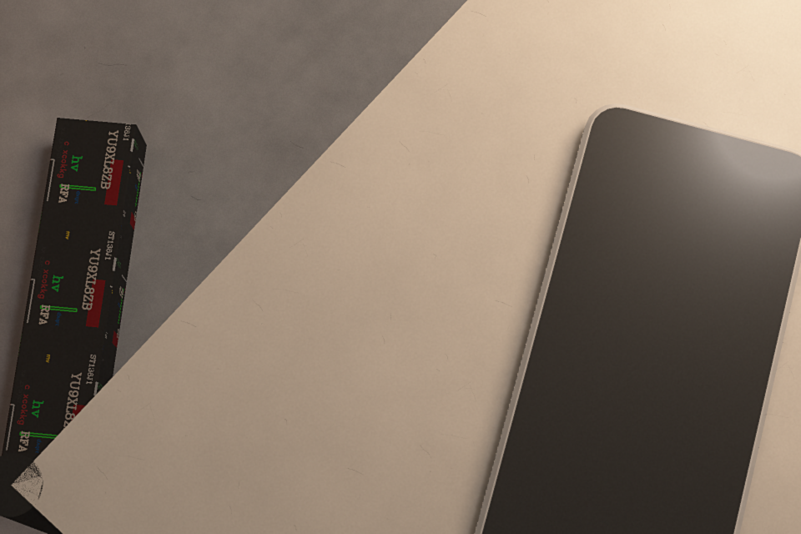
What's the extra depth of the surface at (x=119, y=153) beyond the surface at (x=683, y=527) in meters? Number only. 0.383
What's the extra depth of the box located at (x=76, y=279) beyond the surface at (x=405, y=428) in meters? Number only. 0.348
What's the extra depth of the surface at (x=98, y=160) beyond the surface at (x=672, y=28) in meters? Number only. 0.331
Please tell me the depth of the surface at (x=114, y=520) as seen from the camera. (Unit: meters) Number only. 0.450
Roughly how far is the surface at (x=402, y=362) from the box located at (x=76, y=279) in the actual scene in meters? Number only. 0.385
